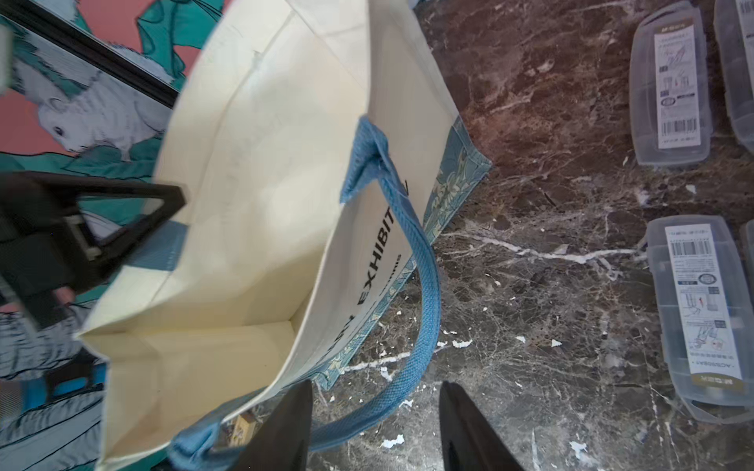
the canvas bag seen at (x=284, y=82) distance (gripper tips) (cm) = 22.1
the blue strap handle seen at (x=370, y=170) distance (gripper tips) (cm) = 7.7
the white label seen at (x=679, y=133) distance (gripper tips) (cm) = 31.6
